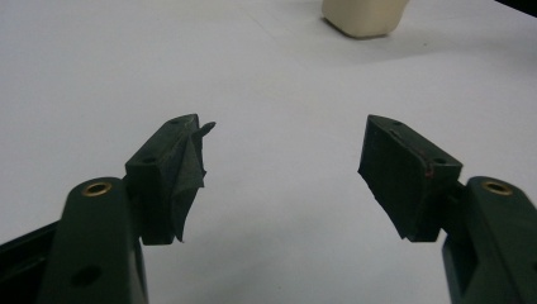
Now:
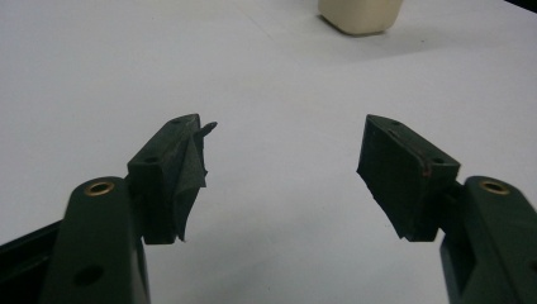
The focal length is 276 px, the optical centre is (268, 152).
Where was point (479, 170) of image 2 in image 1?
[481, 170]
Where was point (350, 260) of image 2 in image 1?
[355, 257]
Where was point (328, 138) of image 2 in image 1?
[333, 138]
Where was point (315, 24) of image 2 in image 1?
[319, 27]
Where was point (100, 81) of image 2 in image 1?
[109, 81]
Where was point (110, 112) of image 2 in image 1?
[119, 111]
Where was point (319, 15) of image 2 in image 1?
[323, 18]
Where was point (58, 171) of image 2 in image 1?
[69, 168]
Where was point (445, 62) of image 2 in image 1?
[447, 65]
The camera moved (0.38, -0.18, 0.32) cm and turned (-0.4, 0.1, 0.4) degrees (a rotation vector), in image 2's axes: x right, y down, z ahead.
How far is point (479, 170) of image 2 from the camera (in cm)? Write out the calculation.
Match in image 1: (481, 170)
Lens distortion: small
With the camera's turn undone = (481, 170) rotated by (0.4, -0.1, -0.4) degrees = (480, 167)
Parallax in y = 167 − 170 = -3 px, too small to triangulate
Depth by eye ≈ 19.9 cm
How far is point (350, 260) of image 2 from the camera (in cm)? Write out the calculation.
Match in image 1: (355, 257)
Lens distortion: small
With the camera's turn undone = (355, 257) rotated by (0.4, -0.1, -0.4) degrees = (355, 254)
Parallax in y = 254 − 260 = -6 px, too small to triangulate
Depth by eye ≈ 14.1 cm
